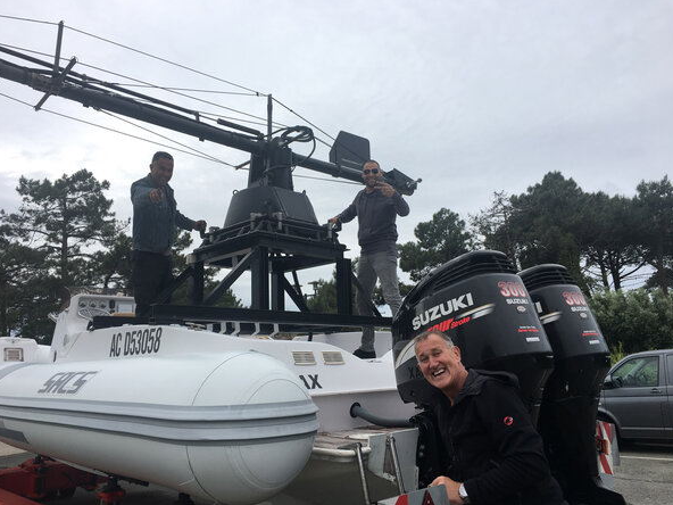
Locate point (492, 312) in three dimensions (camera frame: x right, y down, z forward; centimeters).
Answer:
(73, 28, 267)

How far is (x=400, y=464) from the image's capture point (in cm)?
259

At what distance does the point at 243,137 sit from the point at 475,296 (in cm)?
465

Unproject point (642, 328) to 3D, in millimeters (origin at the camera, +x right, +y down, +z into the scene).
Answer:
(8873, 2189, 16484)

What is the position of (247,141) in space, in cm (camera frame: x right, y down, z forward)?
(-105, -130, 668)

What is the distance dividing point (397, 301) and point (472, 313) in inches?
92.9

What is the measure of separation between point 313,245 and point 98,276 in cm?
2716

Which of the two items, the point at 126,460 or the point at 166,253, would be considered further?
the point at 166,253

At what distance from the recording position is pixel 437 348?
2.38 m

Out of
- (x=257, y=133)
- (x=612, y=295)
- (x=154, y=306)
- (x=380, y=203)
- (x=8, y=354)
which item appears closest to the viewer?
(x=154, y=306)

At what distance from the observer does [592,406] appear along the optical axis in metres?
2.96

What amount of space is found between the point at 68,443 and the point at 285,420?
156cm

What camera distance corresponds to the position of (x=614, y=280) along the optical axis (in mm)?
41281

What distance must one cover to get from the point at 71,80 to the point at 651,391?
8031 mm

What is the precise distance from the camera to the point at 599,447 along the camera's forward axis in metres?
3.32

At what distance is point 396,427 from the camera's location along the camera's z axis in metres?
3.40

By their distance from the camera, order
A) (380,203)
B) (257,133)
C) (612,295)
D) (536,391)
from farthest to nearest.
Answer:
(612,295), (257,133), (380,203), (536,391)

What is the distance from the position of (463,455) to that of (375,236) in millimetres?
3209

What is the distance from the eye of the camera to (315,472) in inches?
119

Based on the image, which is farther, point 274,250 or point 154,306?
point 274,250

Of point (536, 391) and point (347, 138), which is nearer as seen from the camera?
point (536, 391)

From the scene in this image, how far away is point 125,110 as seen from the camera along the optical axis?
6148 mm

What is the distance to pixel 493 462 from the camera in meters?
2.14
